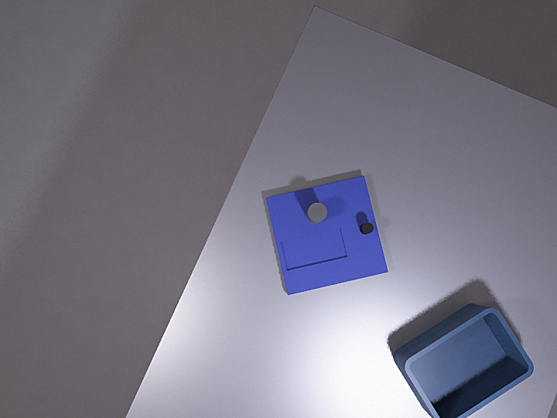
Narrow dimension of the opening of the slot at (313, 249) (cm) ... 5 centimetres
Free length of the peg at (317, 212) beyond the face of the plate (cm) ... 4 centimetres
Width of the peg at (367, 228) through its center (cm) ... 2 centimetres
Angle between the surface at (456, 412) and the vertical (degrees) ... 1 degree
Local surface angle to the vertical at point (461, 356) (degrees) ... 90 degrees
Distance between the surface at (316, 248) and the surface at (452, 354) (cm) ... 28 centimetres
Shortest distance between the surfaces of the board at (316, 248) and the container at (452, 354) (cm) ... 11 centimetres
